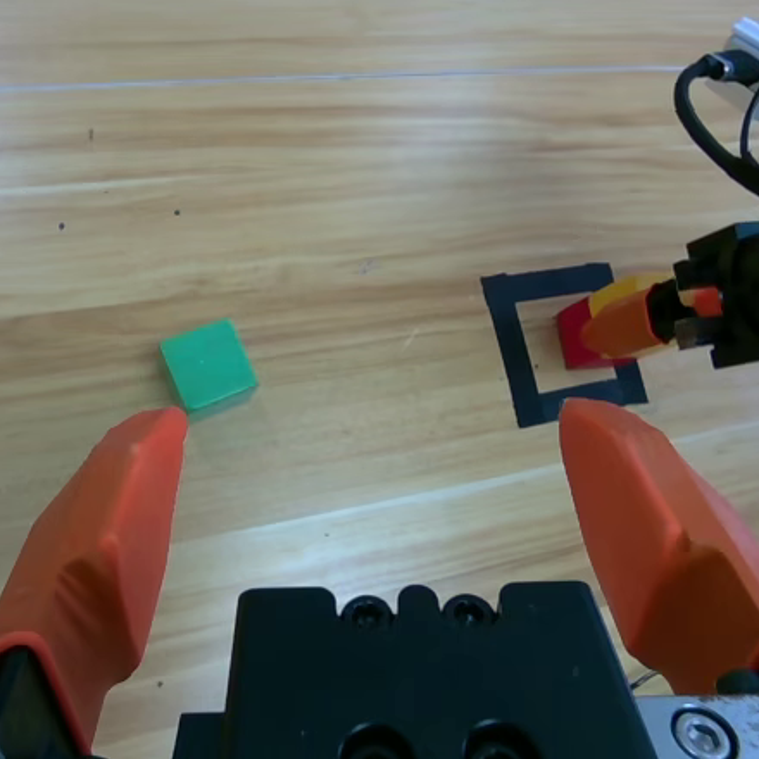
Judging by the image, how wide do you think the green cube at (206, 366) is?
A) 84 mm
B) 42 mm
B
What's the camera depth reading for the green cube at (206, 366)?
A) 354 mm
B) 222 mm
A
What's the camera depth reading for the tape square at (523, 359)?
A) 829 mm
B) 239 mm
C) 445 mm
C
